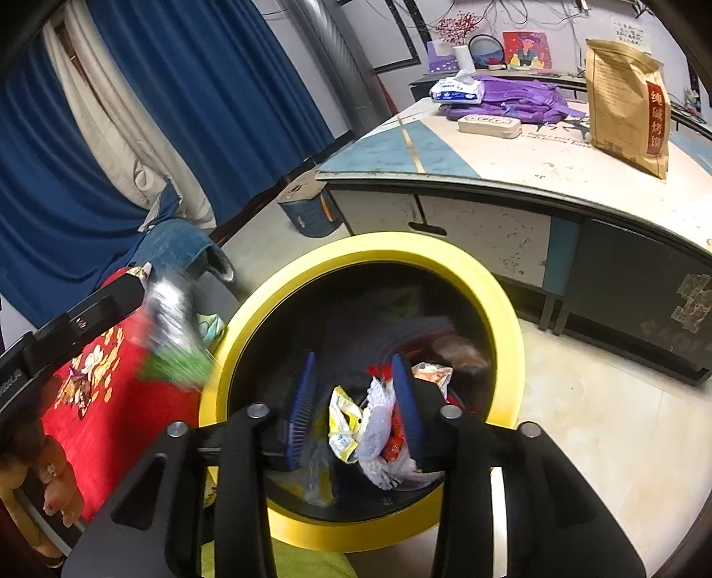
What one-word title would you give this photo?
Cleanup
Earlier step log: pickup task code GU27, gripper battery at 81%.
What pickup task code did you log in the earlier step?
The pickup task code was GU27.
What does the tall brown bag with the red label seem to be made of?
It seems to be made of brown paper.
what is distance of the spot at pixel (358, 407) to the camera
Around 0.394 m.
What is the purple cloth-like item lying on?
It is lying on the white and blue tabletop.
